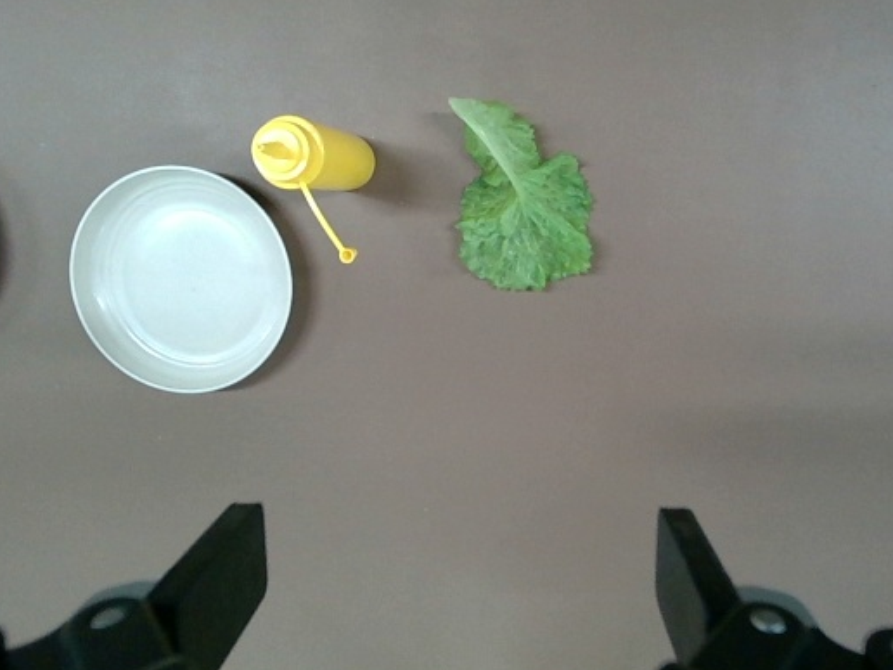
Going 0.7 m along the direction the fingers point: short of the yellow squeeze bottle still? True or false?
False
Estimate the distance from the camera to the green lettuce leaf.
~0.545 m
Which horizontal and vertical shift centers the end effector on the green lettuce leaf?
0.024 m to the right, 0.075 m up
Is the yellow squeeze bottle on the left or right of the gripper as seen in the photo?
Left
